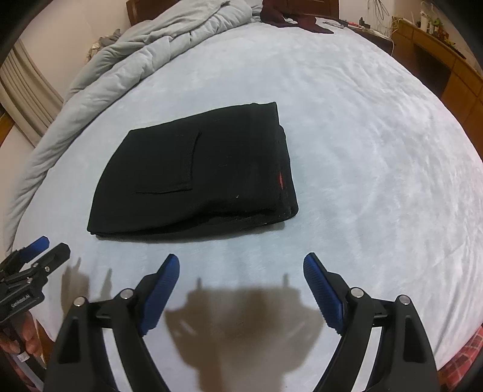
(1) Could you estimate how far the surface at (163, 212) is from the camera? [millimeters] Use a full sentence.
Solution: From the viewpoint of this photo, the surface at (163, 212) is 198 mm away.
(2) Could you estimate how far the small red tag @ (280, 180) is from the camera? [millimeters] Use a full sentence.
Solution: From the viewpoint of this photo, the small red tag @ (280, 180) is 167 mm away.
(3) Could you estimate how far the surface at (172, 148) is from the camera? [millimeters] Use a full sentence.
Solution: From the viewpoint of this photo, the surface at (172, 148) is 238 mm away.
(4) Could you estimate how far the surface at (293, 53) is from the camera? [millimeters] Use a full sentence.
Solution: From the viewpoint of this photo, the surface at (293, 53) is 440 mm away.
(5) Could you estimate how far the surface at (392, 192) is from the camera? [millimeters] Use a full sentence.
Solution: From the viewpoint of this photo, the surface at (392, 192) is 198 mm away.
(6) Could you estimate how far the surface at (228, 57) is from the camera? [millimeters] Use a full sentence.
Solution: From the viewpoint of this photo, the surface at (228, 57) is 483 mm away.
